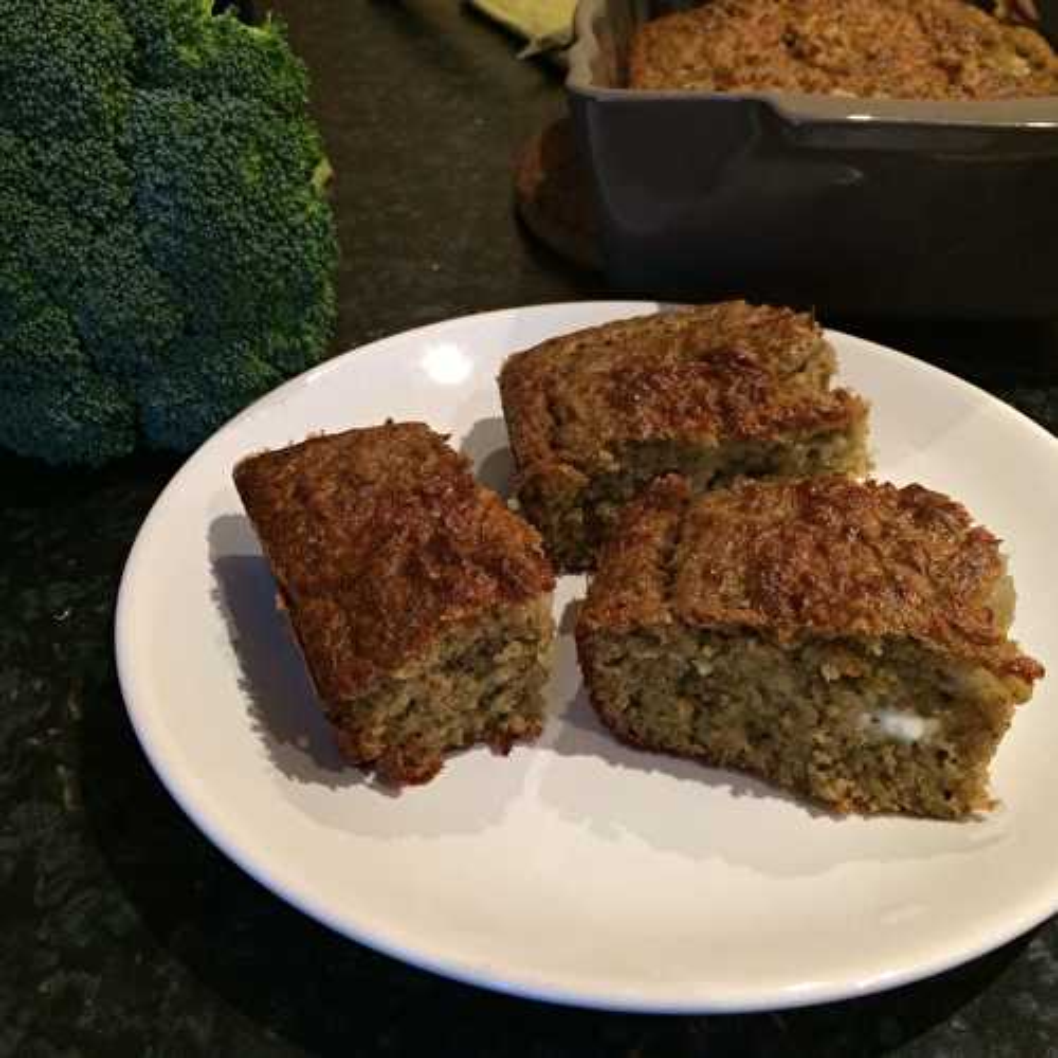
Q: Is the spot at pixel <728, 345> nearer to the camera than the baked savory cake seen at <811, 642>, or the other way round?
A: baked savory cake seen at <811, 642>
Q: What depth would a depth sensor at the camera report for the spot at pixel <1001, 307>, in m? Leave out the unit.
A: 0.481
Q: What's the depth to the spot at pixel <214, 337>, in m? Leave out the unit.
A: 0.450
Q: Looking at this photo, what's the depth of the spot at pixel <189, 98>, in m? Leave out the unit.
A: 0.424
Q: I need the actual distance from the spot at pixel <214, 337> to the baked savory cake seen at <811, 642>, not the on-screen one. Report lengths in m. Leave out the unit.
A: 0.170
Q: what is distance between the spot at pixel <728, 345> and the spot at pixel <1001, 307>
Report lengths in m. Leave out the unit.
A: 0.095
